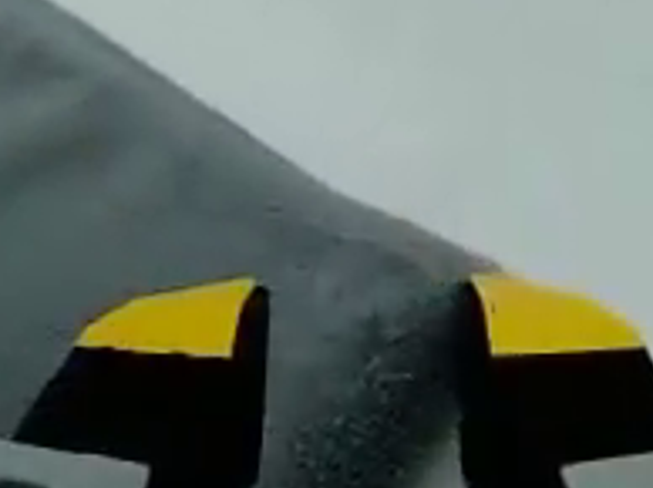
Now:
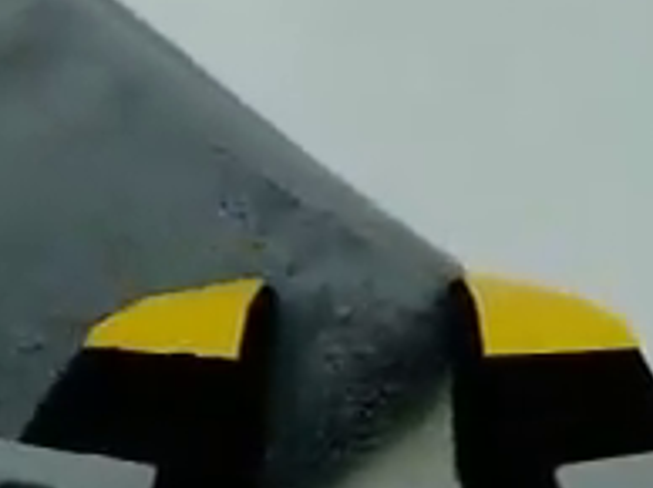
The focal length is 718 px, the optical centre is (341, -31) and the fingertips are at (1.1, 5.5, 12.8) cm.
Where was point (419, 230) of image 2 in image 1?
[470, 249]
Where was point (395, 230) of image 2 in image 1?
[443, 250]
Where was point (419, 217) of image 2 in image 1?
[470, 241]
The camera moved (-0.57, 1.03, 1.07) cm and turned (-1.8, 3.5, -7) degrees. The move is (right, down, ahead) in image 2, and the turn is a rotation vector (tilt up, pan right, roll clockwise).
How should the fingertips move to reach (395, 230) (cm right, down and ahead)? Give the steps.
Same point in image 1: (443, 250)
Lens distortion: large, but it mostly cancels out here
Corrected for the turn = (443, 250) rotated by (1.8, -3.5, 7) degrees = (365, 230)
Shift in x = 365 − 395 = -30 px
Pixels from centre = 365 − 341 = 24 px
Depth = (focal length × move right − pixels from centre × move ahead) / shift = (718 × (-0.57) − 24 × 1.07) / (-30) = (-409.26 − 25.68) / (-30) = -434.94 / (-30) = 14.5 cm
Right of the camera ≈ 1.1 cm
Down from the camera ≈ 5.6 cm
Offset = (right, down, depth) − fingertips = (1.1, 5.6, 14.5) − (1.1, 5.5, 12.8) = (0.0, 0.1, 1.7) cm
Would closing now pinch that exact spot? no
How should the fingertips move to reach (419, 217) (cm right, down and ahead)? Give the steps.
Same point in image 1: (470, 241)
Lens distortion: too large to triangulate
Depth ≈ 14.4 cm
Right of the camera ≈ 1.6 cm
Down from the camera ≈ 5.2 cm
Offset = (right, down, depth) − fingertips = (1.6, 5.2, 14.4) − (1.1, 5.5, 12.8) = (0.5, -0.3, 1.6) cm
Would closing now pinch that exact spot? no
